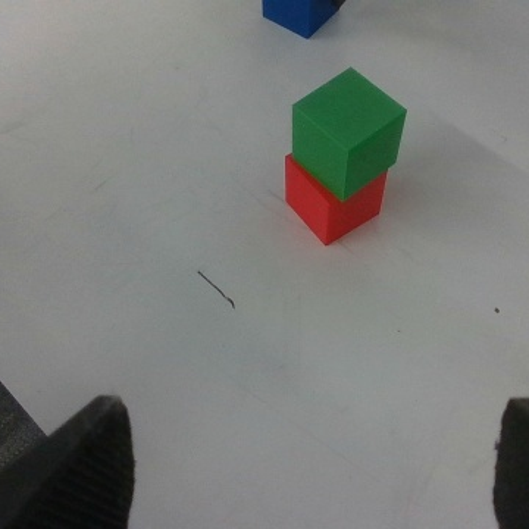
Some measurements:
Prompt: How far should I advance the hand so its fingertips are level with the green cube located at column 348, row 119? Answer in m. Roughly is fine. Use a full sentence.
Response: Projected onto the approach axis, the distance from the fingertips to the green cube located at column 348, row 119 comes to 0.31m.

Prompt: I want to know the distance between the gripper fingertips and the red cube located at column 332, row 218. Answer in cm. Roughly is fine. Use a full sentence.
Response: The distance from the fingertips to the red cube located at column 332, row 218 is 34cm.

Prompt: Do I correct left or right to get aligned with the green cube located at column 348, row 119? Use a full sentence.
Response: To bring the tool in line with the green cube located at column 348, row 119, nudge it right.

